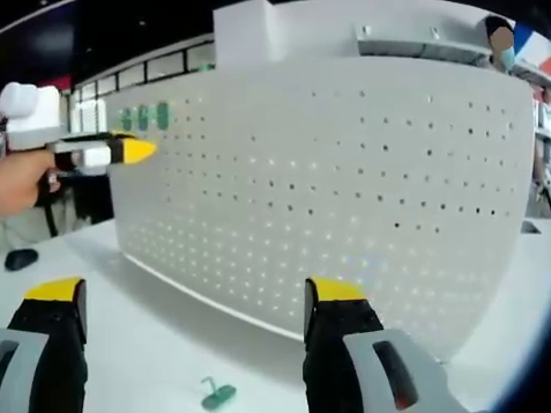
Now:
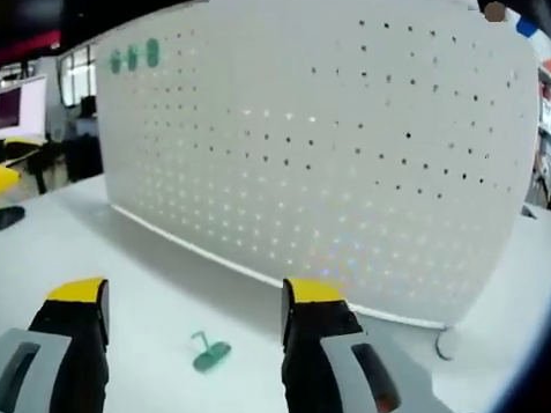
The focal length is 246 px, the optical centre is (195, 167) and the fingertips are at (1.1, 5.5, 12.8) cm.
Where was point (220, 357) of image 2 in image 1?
[227, 398]
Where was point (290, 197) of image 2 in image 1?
[294, 240]
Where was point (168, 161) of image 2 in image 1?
[178, 211]
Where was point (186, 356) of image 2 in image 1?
[194, 398]
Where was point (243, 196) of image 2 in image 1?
[250, 239]
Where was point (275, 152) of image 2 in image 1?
[279, 198]
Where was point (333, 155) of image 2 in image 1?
[335, 199]
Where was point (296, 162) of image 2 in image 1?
[299, 207]
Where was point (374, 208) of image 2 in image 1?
[376, 247]
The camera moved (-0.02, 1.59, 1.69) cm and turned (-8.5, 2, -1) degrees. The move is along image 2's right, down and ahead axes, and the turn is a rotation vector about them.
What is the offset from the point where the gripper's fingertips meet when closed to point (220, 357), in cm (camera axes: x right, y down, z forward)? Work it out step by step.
Match in image 1: (227, 398)
Lens distortion: too large to triangulate
Depth ≈ 19.6 cm
Right of the camera ≈ 2.6 cm
Down from the camera ≈ 19.7 cm
Offset = (right, down, depth) - fingertips = (2.6, 19.7, 19.6) - (1.1, 5.5, 12.8) = (1.5, 14.2, 6.8) cm
Between the fingers? no
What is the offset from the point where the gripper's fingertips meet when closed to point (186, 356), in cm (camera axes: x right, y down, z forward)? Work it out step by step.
Match in image 1: (194, 398)
Lens distortion: too large to triangulate
Depth ≈ 20.4 cm
Right of the camera ≈ -0.9 cm
Down from the camera ≈ 20.2 cm
Offset = (right, down, depth) - fingertips = (-0.9, 20.2, 20.4) - (1.1, 5.5, 12.8) = (-2.0, 14.7, 7.6) cm
Between the fingers? no
